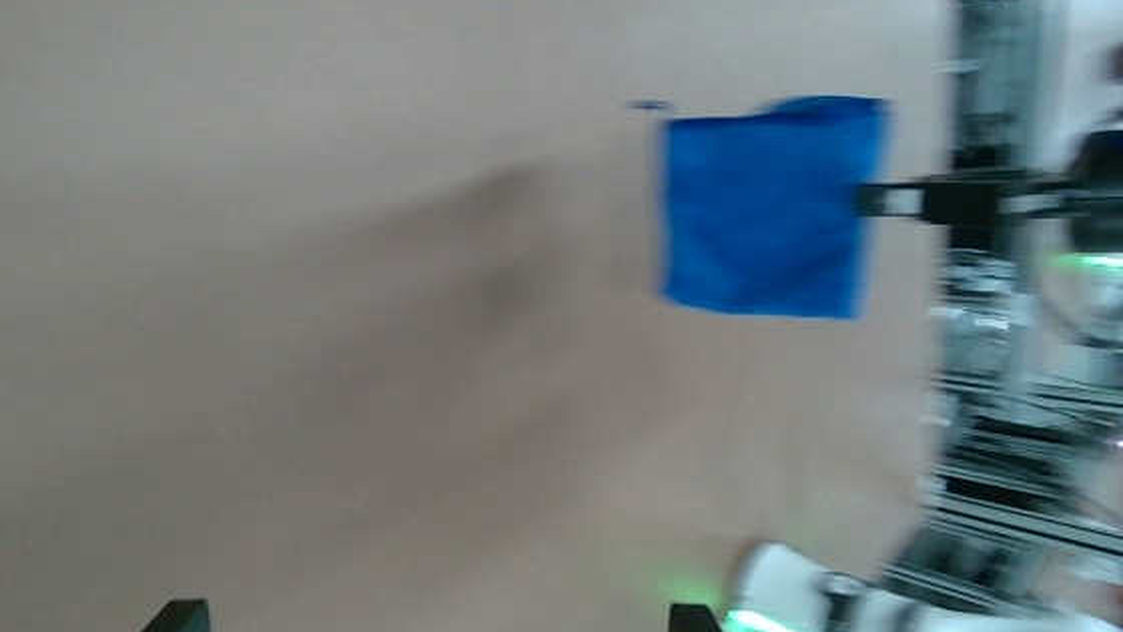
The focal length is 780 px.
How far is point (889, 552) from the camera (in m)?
1.416
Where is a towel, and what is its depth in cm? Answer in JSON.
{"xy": [773, 207], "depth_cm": 53.4}
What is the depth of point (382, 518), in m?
0.617
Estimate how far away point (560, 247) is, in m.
0.718
